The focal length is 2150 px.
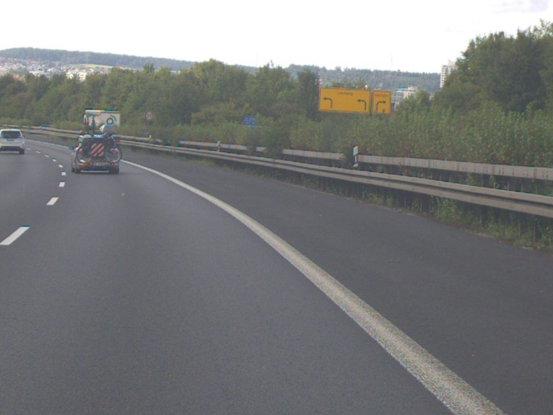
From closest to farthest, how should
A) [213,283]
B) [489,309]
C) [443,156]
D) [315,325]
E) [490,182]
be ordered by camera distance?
[315,325]
[489,309]
[213,283]
[490,182]
[443,156]

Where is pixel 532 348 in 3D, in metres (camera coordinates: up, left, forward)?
(-1.03, -1.88, 15.84)

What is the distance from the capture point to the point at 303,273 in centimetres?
2407

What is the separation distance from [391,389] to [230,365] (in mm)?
1810

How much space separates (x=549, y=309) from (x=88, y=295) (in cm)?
439

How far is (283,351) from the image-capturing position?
15.3 metres

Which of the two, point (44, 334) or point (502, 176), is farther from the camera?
point (502, 176)

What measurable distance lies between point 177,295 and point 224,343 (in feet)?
15.1

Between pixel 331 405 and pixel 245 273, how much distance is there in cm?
1179

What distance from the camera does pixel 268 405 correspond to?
1229 centimetres

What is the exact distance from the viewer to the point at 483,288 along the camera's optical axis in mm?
21996

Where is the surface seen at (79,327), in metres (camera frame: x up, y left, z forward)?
(-0.95, 1.57, 17.17)

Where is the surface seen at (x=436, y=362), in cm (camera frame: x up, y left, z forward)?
(-105, -109, 1469)

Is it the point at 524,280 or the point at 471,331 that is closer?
the point at 471,331

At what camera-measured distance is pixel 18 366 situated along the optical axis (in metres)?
14.1

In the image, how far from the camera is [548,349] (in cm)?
1575

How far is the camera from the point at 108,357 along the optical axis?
584 inches

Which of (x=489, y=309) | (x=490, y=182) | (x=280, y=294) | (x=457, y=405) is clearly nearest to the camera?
(x=457, y=405)

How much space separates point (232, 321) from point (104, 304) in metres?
1.80

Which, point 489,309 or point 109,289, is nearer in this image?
point 489,309

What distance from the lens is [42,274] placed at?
77.3ft

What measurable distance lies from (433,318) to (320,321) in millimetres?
1252

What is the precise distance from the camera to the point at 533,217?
124 feet
